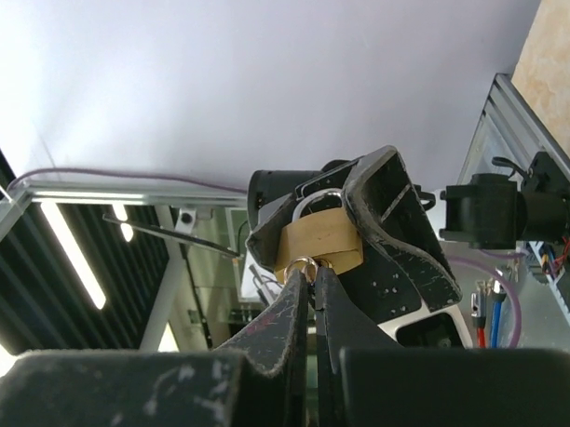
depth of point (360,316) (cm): 9.3
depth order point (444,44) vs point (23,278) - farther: point (23,278)
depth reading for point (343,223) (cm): 16.6
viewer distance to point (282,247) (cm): 17.1
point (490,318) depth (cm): 64.4
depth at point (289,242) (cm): 17.0
